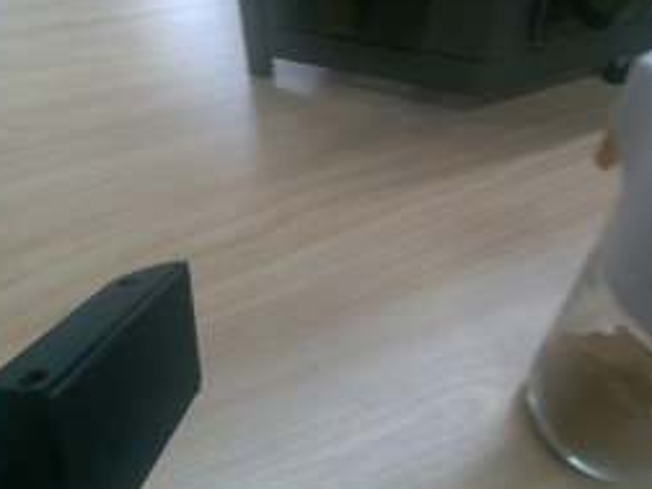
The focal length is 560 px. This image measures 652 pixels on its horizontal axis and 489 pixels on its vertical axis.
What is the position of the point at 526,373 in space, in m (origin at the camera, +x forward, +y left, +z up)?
(0.197, -0.073, -0.047)

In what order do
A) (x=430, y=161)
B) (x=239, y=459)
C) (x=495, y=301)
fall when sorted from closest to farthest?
1. (x=239, y=459)
2. (x=495, y=301)
3. (x=430, y=161)

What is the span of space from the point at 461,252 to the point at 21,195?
193mm

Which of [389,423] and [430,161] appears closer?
[389,423]

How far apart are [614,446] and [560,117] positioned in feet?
0.652

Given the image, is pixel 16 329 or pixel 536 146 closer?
pixel 16 329

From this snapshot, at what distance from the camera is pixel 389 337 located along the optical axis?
209 millimetres

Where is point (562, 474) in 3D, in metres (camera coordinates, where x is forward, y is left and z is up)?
(0.171, -0.076, -0.074)

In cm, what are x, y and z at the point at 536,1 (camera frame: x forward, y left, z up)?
(26.0, -10.1, 11.7)

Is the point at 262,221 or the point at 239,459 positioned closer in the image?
the point at 239,459

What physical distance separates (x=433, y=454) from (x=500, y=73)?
196 millimetres

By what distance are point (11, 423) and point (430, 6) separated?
256mm

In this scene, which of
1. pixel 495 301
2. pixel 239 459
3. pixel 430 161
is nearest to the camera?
pixel 239 459

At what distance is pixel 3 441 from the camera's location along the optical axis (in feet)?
0.216

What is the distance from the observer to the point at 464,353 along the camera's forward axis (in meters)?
0.204

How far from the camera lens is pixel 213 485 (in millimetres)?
175

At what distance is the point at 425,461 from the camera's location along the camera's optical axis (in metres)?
0.177

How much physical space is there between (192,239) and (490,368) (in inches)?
5.17

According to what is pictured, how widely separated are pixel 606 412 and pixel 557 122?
0.190 metres

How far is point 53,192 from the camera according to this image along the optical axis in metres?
0.262

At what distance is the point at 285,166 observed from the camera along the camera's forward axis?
27.2cm

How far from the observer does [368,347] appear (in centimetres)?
20.6

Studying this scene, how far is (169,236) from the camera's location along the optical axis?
0.243 metres
